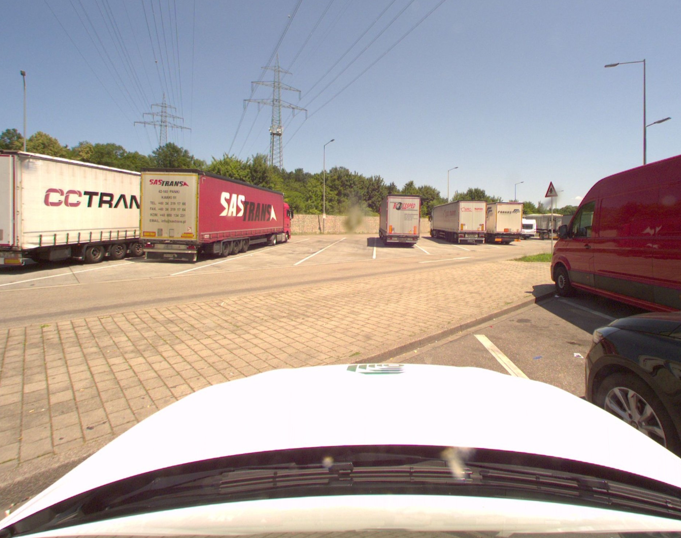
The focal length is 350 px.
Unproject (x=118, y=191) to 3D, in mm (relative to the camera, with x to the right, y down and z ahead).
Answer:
(-9814, -3459, 16425)

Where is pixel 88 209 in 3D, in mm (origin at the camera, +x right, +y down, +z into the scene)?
(-10049, -2408, 14991)

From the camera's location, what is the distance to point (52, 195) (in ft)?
43.7

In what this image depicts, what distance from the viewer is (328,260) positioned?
1789 centimetres

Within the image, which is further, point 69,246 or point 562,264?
point 69,246

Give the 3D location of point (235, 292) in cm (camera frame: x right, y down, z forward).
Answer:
(-246, 53, 885)

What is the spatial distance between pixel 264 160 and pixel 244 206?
29.5m

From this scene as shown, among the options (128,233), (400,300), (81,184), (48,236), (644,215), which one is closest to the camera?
(644,215)

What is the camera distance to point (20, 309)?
24.6 feet

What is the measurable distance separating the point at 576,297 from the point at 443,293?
3.02 meters

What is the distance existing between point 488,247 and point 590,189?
76.2 feet

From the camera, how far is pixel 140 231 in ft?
52.1

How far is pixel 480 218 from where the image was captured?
3058 cm

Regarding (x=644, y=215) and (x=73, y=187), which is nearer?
(x=644, y=215)

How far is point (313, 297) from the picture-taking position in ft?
24.7

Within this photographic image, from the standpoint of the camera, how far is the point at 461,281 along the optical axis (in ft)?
30.5

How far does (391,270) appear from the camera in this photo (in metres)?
12.9

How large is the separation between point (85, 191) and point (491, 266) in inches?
633

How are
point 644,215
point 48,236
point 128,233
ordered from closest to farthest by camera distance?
point 644,215
point 48,236
point 128,233

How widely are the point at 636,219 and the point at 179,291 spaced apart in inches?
382

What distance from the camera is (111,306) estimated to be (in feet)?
24.8

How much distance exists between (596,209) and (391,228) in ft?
66.3

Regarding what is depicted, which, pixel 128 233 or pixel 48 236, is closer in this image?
pixel 48 236
